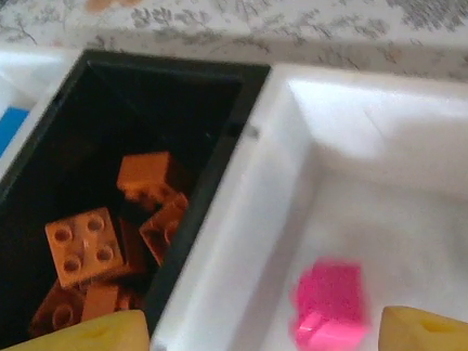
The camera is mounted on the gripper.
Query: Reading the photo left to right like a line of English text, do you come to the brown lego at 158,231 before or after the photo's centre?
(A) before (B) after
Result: A
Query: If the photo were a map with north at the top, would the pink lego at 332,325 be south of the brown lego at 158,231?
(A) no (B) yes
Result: B
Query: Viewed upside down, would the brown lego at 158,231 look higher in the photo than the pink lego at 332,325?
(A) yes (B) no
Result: B
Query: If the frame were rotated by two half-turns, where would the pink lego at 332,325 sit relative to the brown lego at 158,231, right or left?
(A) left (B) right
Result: B
